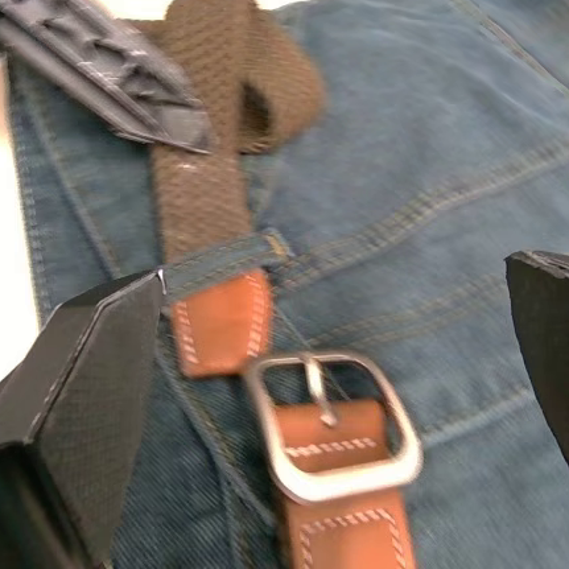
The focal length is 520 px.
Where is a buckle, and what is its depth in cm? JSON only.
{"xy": [324, 486], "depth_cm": 12.2}
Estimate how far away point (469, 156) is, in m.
0.222
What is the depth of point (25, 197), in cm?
18.1
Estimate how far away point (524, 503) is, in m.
0.145
